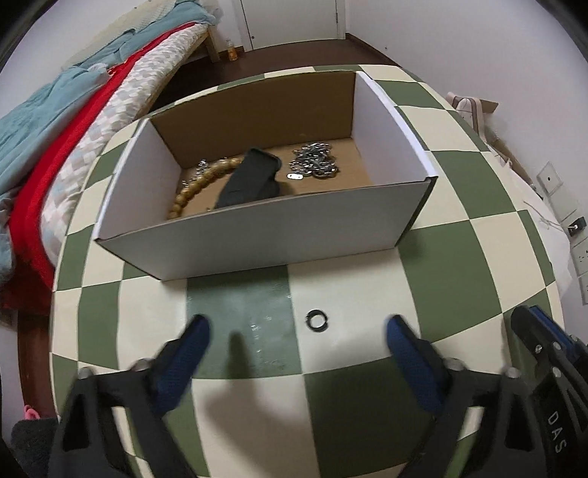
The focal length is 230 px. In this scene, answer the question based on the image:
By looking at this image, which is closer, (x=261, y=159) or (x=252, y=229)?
(x=252, y=229)

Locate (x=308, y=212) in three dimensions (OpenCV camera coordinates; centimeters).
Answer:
(0.6, -1.2, 10.0)

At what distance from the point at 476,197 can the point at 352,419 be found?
0.203 metres

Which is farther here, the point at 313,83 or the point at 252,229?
the point at 313,83

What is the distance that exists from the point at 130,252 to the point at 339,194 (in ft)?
0.390

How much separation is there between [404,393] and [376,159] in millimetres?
156

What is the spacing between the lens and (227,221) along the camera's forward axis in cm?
9.8

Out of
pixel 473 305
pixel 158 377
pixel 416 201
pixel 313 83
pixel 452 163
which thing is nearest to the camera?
pixel 158 377

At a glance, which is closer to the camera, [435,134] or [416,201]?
[416,201]

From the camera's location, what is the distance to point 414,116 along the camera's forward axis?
215mm

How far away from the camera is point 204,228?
0.333 feet

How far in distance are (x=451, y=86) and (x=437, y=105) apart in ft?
2.880

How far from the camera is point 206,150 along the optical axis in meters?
0.194

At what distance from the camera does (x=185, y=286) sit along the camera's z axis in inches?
6.07

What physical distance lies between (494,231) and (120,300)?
32.8 centimetres

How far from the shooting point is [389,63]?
1118mm

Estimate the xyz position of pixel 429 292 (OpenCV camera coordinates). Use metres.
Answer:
(0.089, 0.034, 0.132)

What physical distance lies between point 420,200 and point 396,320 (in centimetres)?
5.9

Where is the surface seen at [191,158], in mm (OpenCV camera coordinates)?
(-98, -78, 198)

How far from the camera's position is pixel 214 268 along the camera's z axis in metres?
0.145

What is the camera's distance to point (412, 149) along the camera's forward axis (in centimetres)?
9.6

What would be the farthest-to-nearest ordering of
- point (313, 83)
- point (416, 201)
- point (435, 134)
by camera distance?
point (435, 134), point (313, 83), point (416, 201)

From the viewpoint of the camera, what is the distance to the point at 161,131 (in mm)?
165
